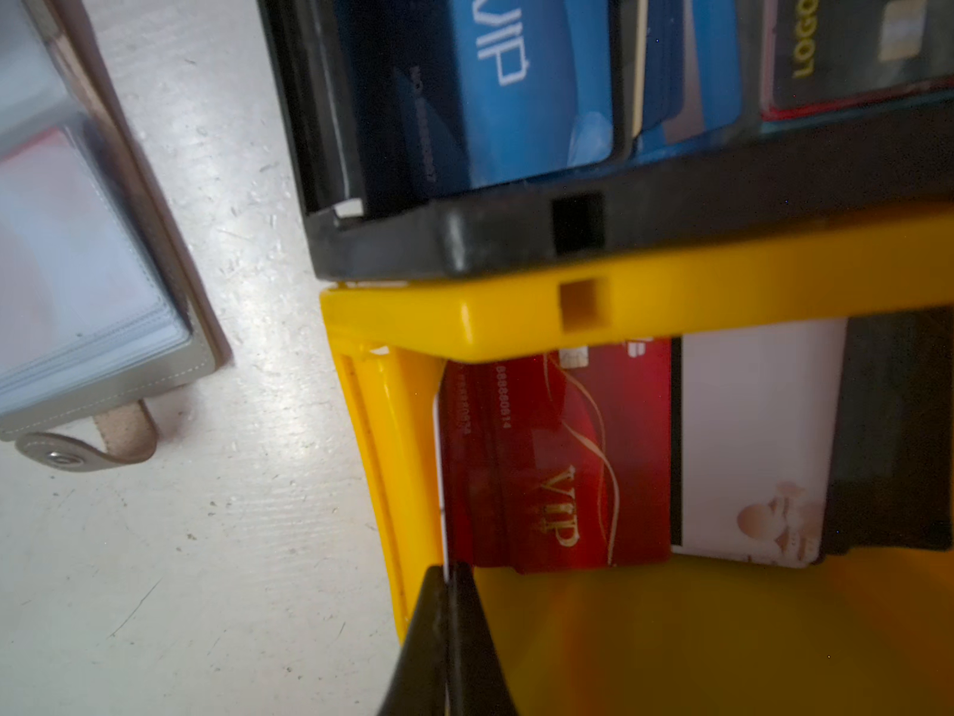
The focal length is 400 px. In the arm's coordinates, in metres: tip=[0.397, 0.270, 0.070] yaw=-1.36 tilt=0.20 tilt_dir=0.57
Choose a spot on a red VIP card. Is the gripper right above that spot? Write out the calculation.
Red VIP card: at (557, 423)
Where the gripper would land: (448, 544)
Offset right in the picture: about 0.033 m
Offset up in the picture: about 0.020 m
Picture right, in the arm's axes = (cos(yaw), sin(yaw)) = (cos(-1.36), sin(-1.36)) = (0.209, -0.978)
Picture up, in the arm's axes = (-sin(yaw), cos(yaw)) = (0.978, 0.209)
Move = offset right * picture right + offset up * picture up = 0.033 * (0.209, -0.978) + 0.020 * (0.978, 0.209) = (0.026, -0.028) m
New position = tip + move = (0.397, 0.270) + (0.026, -0.028) = (0.423, 0.242) m
Distance to move = sqrt(0.026^2 + (-0.028)^2) = 0.038 m
Lined up (within 0.02 m)? 0.038 >= 0.02, so no
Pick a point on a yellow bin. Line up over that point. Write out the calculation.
Yellow bin: at (886, 630)
Where the gripper would land: (448, 544)
Offset right in the picture: about 0.120 m
Offset up in the picture: about -0.023 m
Picture right, in the arm's axes = (cos(yaw), sin(yaw)) = (cos(-1.36), sin(-1.36)) = (0.209, -0.978)
Picture up, in the arm's axes = (-sin(yaw), cos(yaw)) = (0.978, 0.209)
Move = offset right * picture right + offset up * picture up = 0.120 * (0.209, -0.978) + (-0.023) * (0.978, 0.209) = (0.003, -0.122) m
New position = tip + move = (0.397, 0.270) + (0.003, -0.122) = (0.400, 0.148) m
Distance to move = sqrt(0.003^2 + (-0.122)^2) = 0.122 m
Lined up before the move (within 0.02 m)? 0.122 >= 0.02, so no
